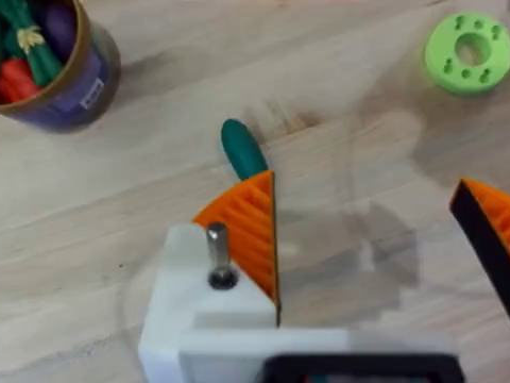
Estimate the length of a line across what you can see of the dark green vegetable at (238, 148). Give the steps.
True size ≈ 3.6 cm
Edges: (225, 154), (256, 140)
Apparent size = sqrt((256 - 225)^2 + (154 - 140)^2) = 34 px
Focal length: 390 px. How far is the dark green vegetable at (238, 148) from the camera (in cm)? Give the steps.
Distance = focal length * true size / apparent size = 390 * 3.6 / 34 = 41.3 cm
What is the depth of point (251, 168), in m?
0.392
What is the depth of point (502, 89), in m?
0.454
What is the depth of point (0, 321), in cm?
39.6
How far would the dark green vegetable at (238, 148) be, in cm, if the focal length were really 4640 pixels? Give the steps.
Distance = focal length * true size / apparent size = 4640 * 3.6 / 34 = 491.3 cm
